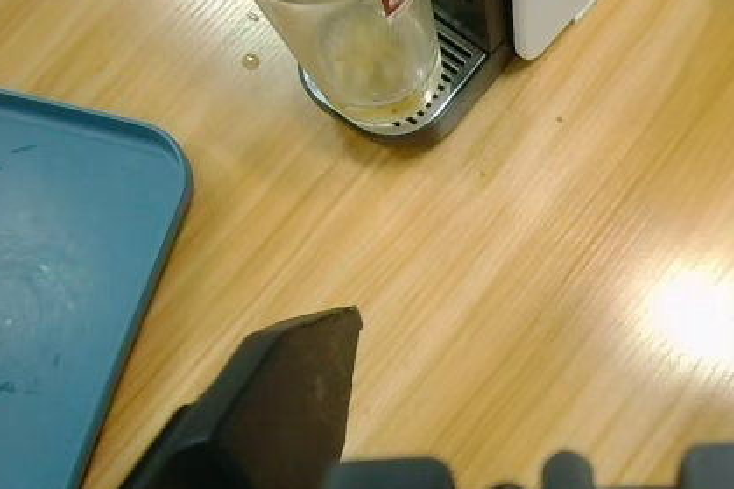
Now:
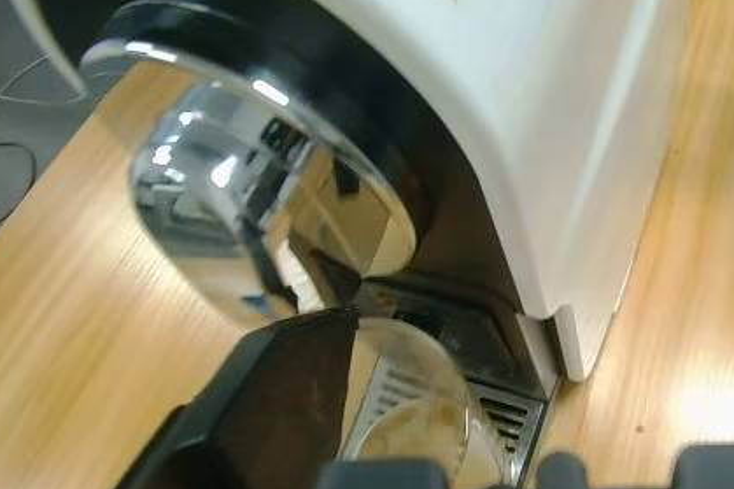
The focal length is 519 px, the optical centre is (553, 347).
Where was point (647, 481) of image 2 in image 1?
[550, 156]
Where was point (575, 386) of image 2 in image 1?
[521, 66]
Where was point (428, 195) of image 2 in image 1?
out of view
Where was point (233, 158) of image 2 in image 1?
out of view
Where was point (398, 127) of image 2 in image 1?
out of view
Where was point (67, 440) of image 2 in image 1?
out of view
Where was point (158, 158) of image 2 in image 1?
out of view
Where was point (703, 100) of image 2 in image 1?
out of view
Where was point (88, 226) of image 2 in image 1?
out of view
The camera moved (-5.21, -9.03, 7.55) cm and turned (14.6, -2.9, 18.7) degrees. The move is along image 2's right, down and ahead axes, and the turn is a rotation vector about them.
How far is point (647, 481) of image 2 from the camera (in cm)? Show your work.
In image 1: (550, 156)
Lens distortion: small
Without the rotation = (550, 156) rotated by (-14.6, 2.9, -18.7) degrees = (538, 300)
Parallax in y = 300 − 481 = -181 px
Pixels from centre = 300 − 347 = -47 px
Depth = (focal length × move down − pixels from centre × move ahead) / parallax = (519 × (-9.03) − (-47) × 7.55) / (-181) = (-4686.57 − (-354.85)) / (-181) = -4331.72 / (-181) = 23.9 cm
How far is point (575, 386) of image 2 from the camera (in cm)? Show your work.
In image 1: (521, 66)
Lens distortion: small
Without the rotation = (521, 66) rotated by (-14.6, 2.9, -18.7) degrees = (489, 236)
Parallax in y = 236 − 386 = -150 px
Pixels from centre = 236 − 347 = -111 px
Depth = (focal length × move down − pixels from centre × move ahead) / parallax = (519 × (-9.03) − (-111) × 7.55) / (-150) = (-4686.57 − (-838.05)) / (-150) = -3848.52 / (-150) = 25.7 cm
